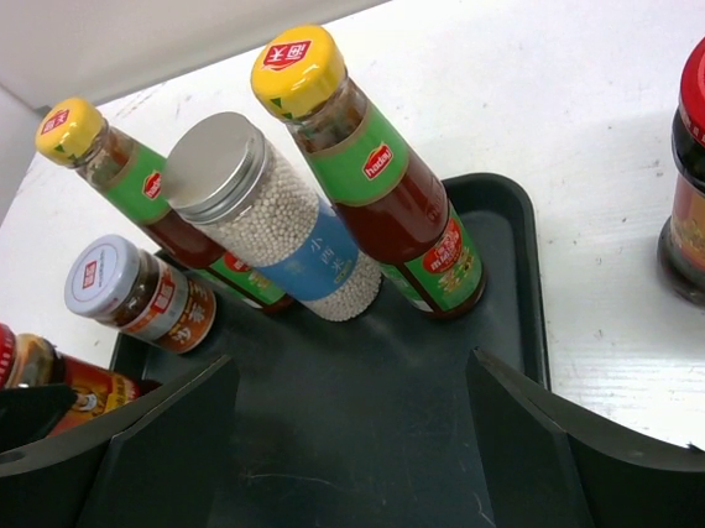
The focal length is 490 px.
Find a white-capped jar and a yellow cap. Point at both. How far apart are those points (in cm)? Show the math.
White-capped jar: at (231, 186), depth ≈ 22.2 cm
Yellow cap: at (299, 68), depth ≈ 16.0 cm
Offset across the image ≈ 4.7 cm
Depth offset = 22.2 − 16.0 = 6.2 cm
Distance = √(offset across the image² + depth offset²) = √(4.7² + 6.2²) = 7.8 cm
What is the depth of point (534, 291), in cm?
27.1
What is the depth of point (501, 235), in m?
0.318
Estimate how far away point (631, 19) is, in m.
0.341
